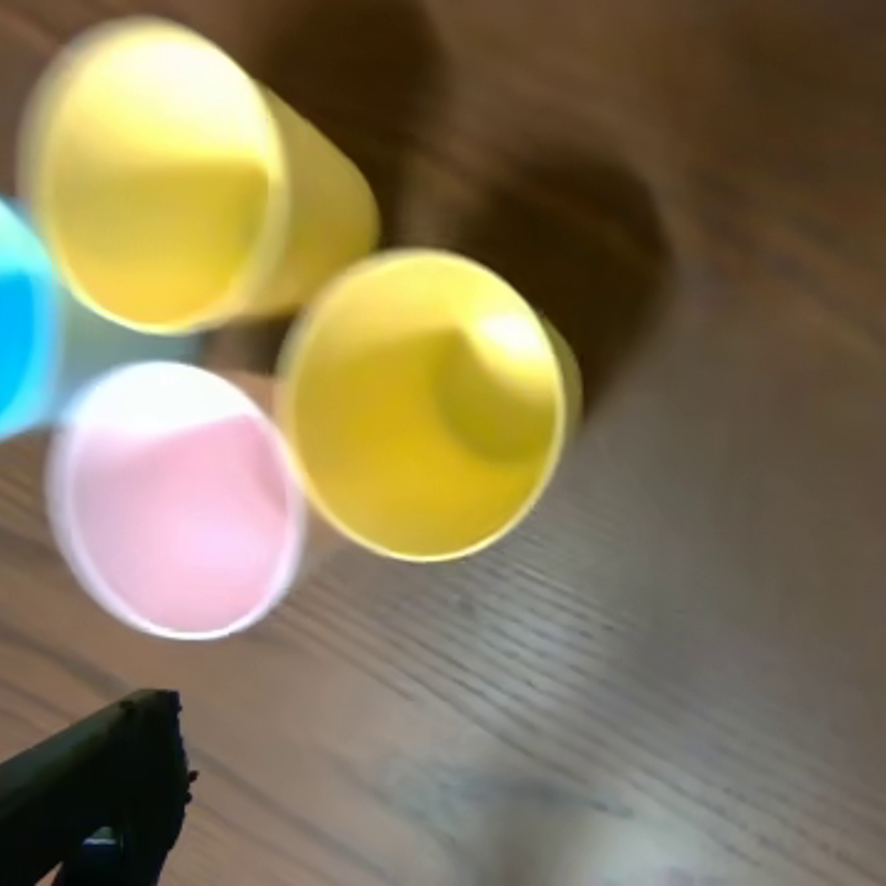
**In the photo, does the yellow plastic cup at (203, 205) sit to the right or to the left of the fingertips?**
left

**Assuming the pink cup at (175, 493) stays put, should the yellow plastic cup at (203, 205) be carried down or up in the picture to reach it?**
down

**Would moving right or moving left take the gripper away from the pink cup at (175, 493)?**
right

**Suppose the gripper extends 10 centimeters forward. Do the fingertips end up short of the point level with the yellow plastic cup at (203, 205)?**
yes

